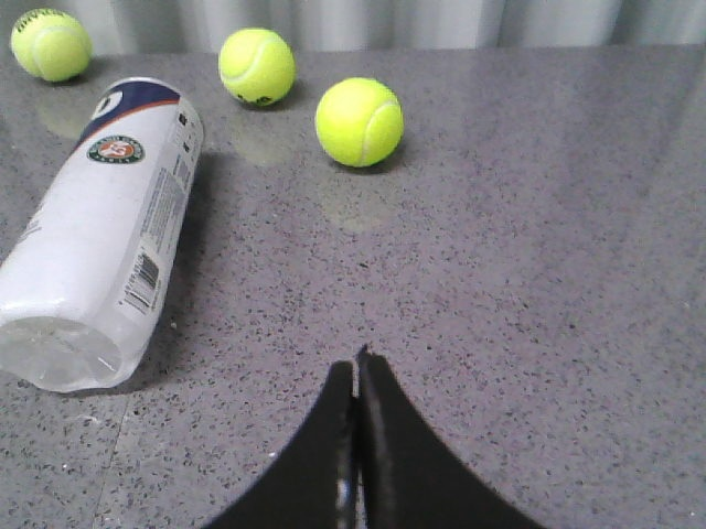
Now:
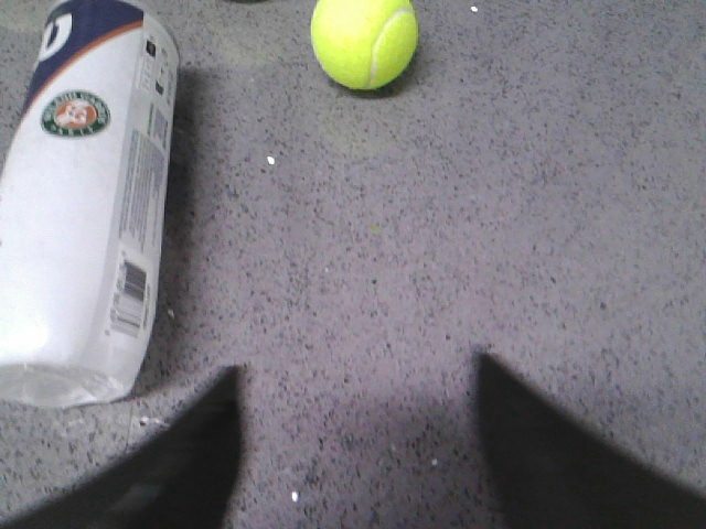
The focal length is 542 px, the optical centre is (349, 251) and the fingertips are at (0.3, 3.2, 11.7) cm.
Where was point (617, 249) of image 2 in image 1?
[582, 284]
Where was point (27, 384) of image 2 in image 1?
[36, 356]
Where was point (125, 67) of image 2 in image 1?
[160, 126]
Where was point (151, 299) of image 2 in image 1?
[161, 292]
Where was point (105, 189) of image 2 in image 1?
[134, 200]
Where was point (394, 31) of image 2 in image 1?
[383, 116]
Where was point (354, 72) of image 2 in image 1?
[350, 148]
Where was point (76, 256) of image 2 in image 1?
[103, 240]
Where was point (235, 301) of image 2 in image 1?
[234, 317]
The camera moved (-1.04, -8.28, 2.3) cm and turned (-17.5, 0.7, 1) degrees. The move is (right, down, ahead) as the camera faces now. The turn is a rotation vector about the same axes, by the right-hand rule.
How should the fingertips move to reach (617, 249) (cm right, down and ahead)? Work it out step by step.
In image 1: (582, 284)
Lens distortion: small
With the camera's turn undone = (582, 284) rotated by (17.5, -0.7, -1) degrees = (580, 112)
Disparity in y = 112 - 249 = -137 px
Pixels from centre = 112 - 251 = -139 px
Depth = (focal length * move down - pixels from centre * move ahead) / disparity = (542 * (-8.28) - (-139) * 2.3) / (-137) = (-4487.76 - (-319.7)) / (-137) = -4168.06 / (-137) = 30.4 cm
Right of the camera = (x - centre x) * depth / focal length = (617 - 349) * 30.4 / 542 = 15.0 cm
Down from the camera = (y - centre y) * depth / focal length = (249 - 251) * 30.4 / 542 = -0.1 cm
Offset = (right, down, depth) - fingertips = (15.0, -0.1, 30.4) - (0.3, 3.2, 11.7) = (14.7, -3.3, 18.7) cm
Between the fingers? no
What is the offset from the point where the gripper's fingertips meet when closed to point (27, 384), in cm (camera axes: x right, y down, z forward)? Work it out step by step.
In image 1: (36, 356)
Lens distortion: small
With the camera's turn undone = (36, 356) rotated by (17.5, -0.7, -1) degrees = (32, 195)
Disparity in y = 195 - 384 = -189 px
Pixels from centre = 195 - 251 = -56 px
Depth = (focal length * move down - pixels from centre * move ahead) / disparity = (542 * (-8.28) - (-56) * 2.3) / (-189) = (-4487.76 - (-128.8)) / (-189) = -4358.96 / (-189) = 23.1 cm
Right of the camera = (x - centre x) * depth / focal length = (27 - 349) * 23.1 / 542 = -13.7 cm
Down from the camera = (y - centre y) * depth / focal length = (384 - 251) * 23.1 / 542 = 5.7 cm
Offset = (right, down, depth) - fingertips = (-13.7, 5.7, 23.1) - (0.3, 3.2, 11.7) = (-14.0, 2.5, 11.4) cm
Between the fingers? no
